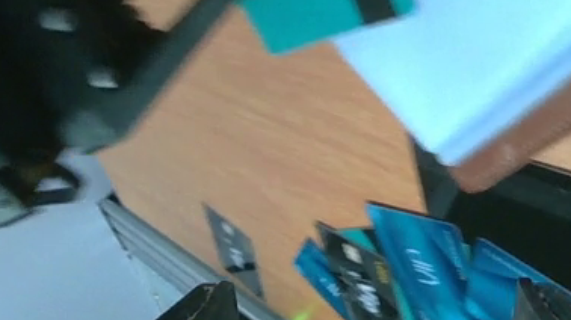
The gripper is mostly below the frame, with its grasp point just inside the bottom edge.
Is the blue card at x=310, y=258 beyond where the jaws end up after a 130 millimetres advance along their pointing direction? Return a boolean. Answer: true
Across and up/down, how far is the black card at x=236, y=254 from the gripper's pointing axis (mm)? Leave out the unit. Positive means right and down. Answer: (-107, 231)
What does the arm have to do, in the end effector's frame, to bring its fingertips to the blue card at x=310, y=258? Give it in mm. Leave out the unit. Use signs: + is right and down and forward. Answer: (-40, 168, 210)
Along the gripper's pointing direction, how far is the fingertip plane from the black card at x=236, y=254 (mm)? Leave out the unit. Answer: 287
